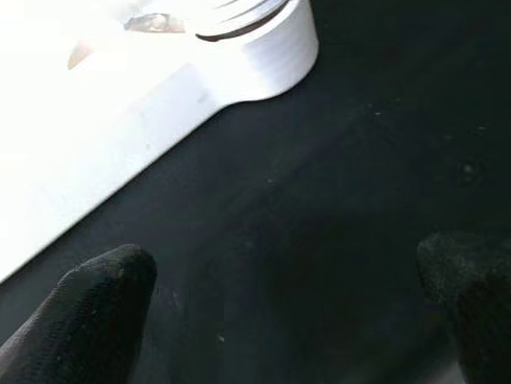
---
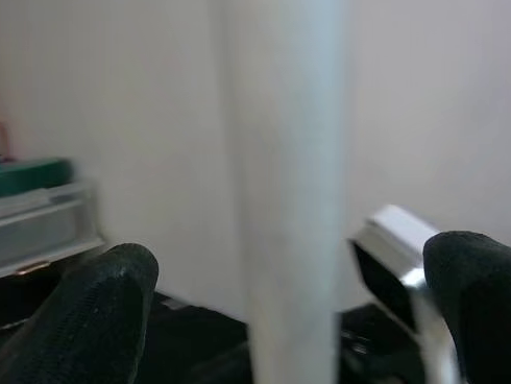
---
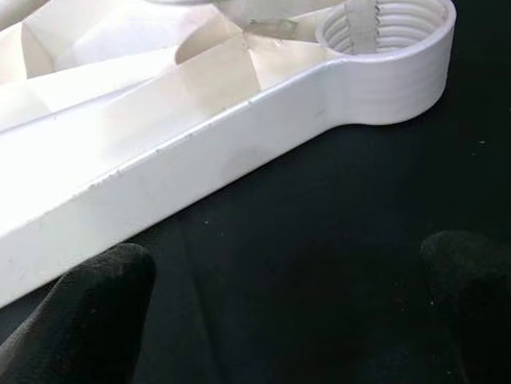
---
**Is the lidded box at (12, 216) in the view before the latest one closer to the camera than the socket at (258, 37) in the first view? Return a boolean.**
false

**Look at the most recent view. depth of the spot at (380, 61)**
0.176 m

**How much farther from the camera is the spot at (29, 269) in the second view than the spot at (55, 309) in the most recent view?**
0.734 m

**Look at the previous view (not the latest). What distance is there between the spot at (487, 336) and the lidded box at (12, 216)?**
0.891 m

